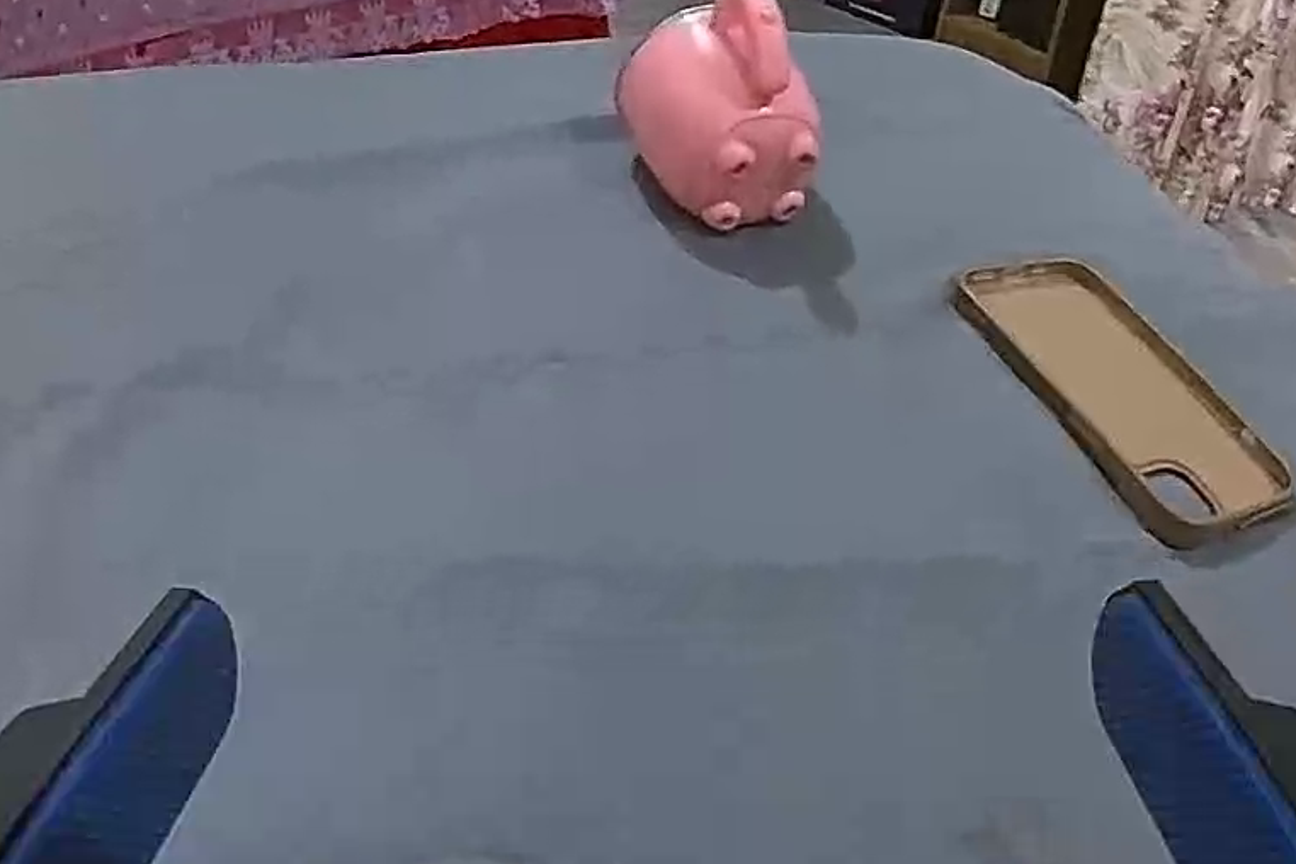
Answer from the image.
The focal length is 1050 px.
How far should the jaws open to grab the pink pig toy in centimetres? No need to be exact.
7cm
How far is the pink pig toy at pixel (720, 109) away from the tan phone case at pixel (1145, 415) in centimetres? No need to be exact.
20cm
